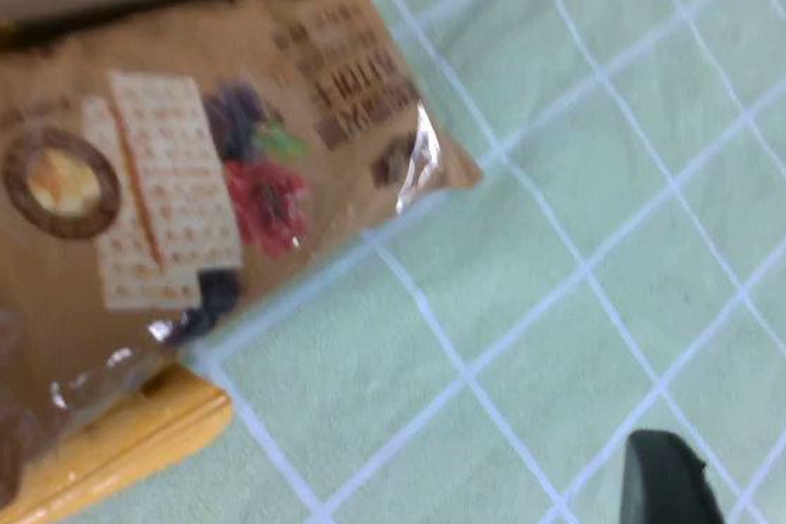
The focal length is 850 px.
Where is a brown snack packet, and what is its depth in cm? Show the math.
Position in the image: (192, 150)
Edges: (53, 47), (231, 313)
Size in the image = sqrt((231 - 53)^2 + (313 - 47)^2) = 320 px
True size: about 5.4 cm
Distance from the camera = focal length * true size / size in the image = 850 * 5.4 / 320 = 14.3 cm
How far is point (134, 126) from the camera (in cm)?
15.0
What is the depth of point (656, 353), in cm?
25.6
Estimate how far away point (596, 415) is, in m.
0.238
